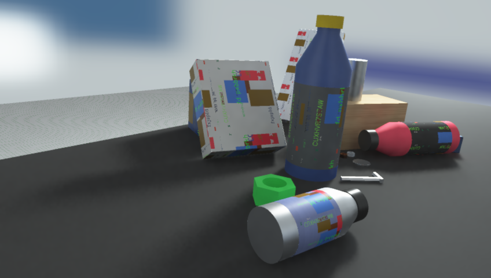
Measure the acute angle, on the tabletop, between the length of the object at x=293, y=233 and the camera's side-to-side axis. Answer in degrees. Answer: Approx. 36°.
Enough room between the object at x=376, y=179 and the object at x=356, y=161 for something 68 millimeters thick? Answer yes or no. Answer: No.
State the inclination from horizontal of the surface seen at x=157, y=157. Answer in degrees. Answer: Approx. 0°.
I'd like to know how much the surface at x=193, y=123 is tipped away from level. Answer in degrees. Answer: Approx. 90°.
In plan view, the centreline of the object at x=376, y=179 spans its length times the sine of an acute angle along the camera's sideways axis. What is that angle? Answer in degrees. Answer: Approx. 82°.
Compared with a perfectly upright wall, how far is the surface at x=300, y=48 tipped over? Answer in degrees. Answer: Approx. 37°.
